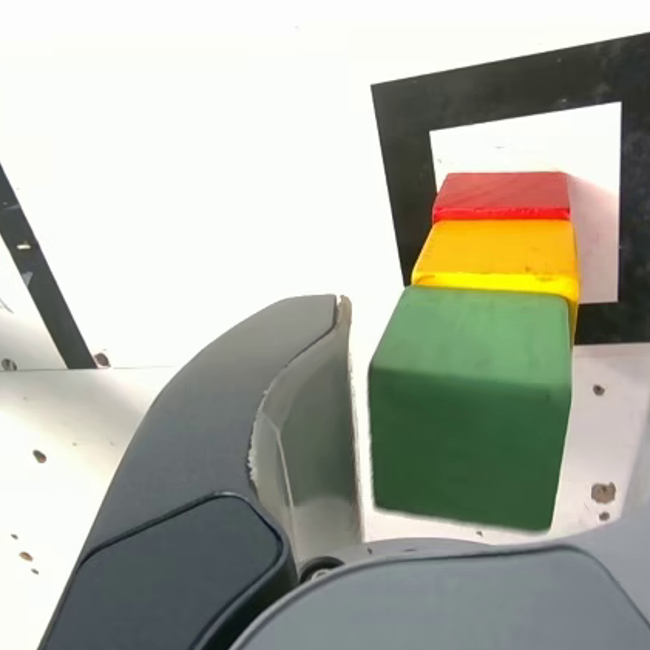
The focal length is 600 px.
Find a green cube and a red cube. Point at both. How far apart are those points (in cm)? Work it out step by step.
Green cube: pixel (474, 403), depth ≈ 11.2 cm
Red cube: pixel (502, 196), depth ≈ 18.3 cm
Difference in the image plane ≈ 6.3 cm
Depth difference = 18.3 − 11.2 = 7.1 cm
Distance = √(difference in the image plane² + depth difference²) = √(6.3² + 7.1²) = 9.5 cm
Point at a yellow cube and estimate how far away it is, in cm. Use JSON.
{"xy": [496, 258], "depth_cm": 15.1}
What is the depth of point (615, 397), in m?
0.242
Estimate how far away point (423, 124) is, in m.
0.207
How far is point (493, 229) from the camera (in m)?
0.168
